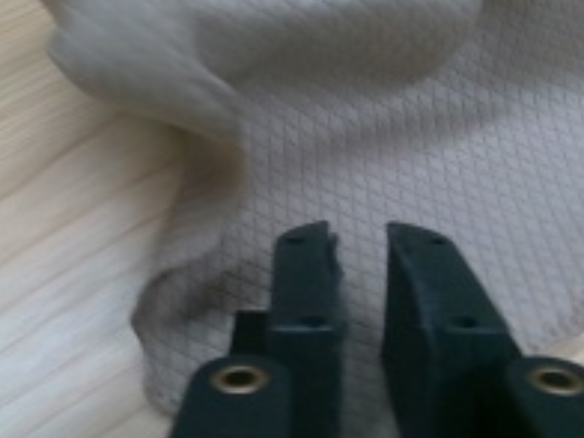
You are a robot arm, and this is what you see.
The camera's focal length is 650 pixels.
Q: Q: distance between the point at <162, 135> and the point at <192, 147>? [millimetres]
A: 14 mm
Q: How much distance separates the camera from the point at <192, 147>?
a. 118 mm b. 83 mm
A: a
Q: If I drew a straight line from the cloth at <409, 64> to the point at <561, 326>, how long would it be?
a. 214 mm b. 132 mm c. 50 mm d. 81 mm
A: c
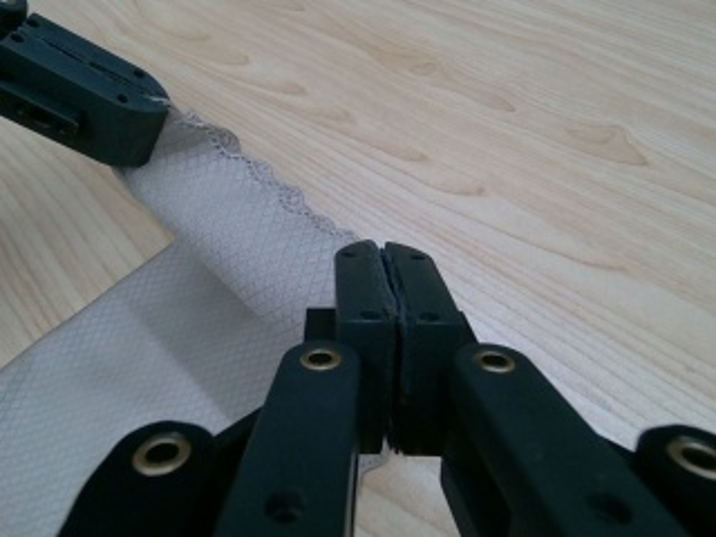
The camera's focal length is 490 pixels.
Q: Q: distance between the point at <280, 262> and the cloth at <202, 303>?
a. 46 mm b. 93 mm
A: b
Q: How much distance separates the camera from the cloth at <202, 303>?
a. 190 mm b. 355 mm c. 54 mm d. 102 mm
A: a
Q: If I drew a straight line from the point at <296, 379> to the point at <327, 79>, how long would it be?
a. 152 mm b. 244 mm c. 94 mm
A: b
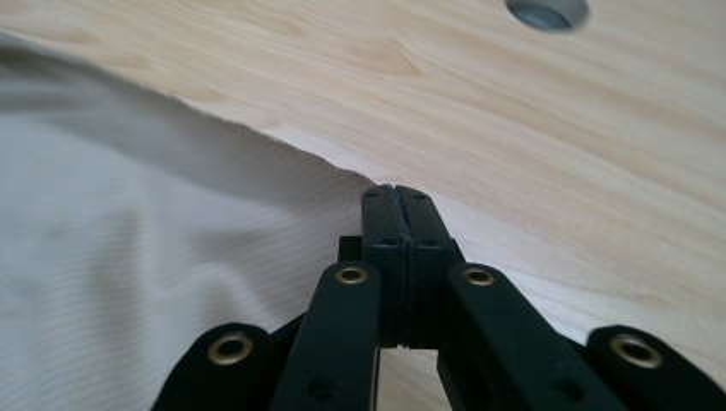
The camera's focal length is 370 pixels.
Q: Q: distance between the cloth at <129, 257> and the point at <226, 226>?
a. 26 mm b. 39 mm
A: b
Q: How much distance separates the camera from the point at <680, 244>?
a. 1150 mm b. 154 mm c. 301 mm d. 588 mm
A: b
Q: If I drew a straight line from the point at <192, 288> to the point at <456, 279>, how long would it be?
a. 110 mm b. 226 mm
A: a
